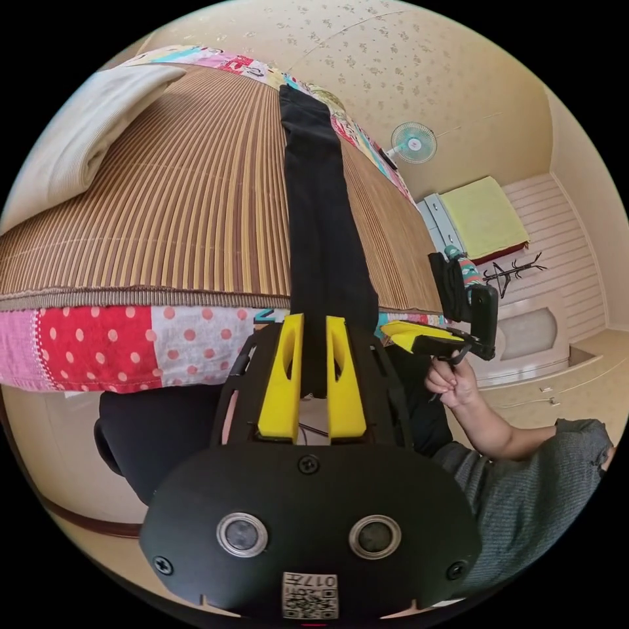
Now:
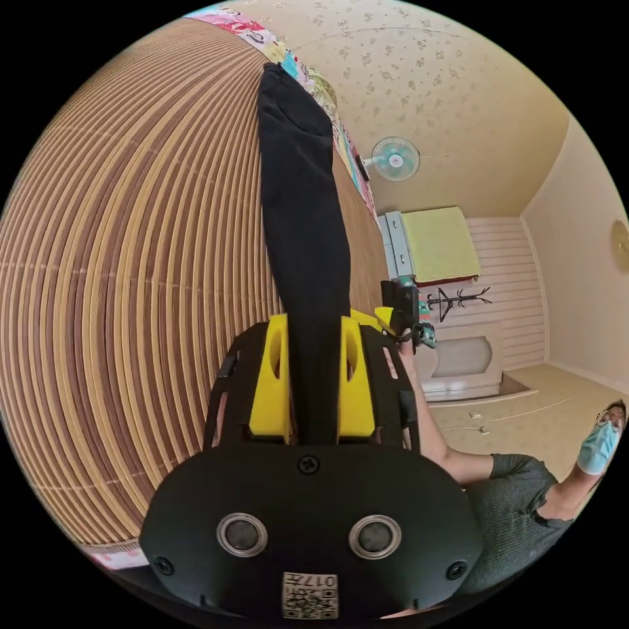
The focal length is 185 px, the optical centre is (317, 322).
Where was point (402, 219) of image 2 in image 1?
[442, 200]
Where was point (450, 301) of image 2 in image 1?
[507, 274]
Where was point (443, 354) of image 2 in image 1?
[509, 333]
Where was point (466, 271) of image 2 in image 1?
[515, 240]
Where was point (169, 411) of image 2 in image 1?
[277, 257]
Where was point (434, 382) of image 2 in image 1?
[505, 365]
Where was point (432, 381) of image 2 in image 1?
[503, 364]
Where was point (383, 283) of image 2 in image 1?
[431, 259]
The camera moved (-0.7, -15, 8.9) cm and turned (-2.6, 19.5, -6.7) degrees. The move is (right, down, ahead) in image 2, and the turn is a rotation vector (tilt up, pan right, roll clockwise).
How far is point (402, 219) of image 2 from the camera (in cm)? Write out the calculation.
Same point in image 1: (442, 200)
Lens distortion: too large to triangulate
Estimated depth ≈ 209.9 cm
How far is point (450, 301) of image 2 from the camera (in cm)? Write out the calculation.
Same point in image 1: (507, 274)
Lens distortion: too large to triangulate
Estimated depth ≈ 211.0 cm
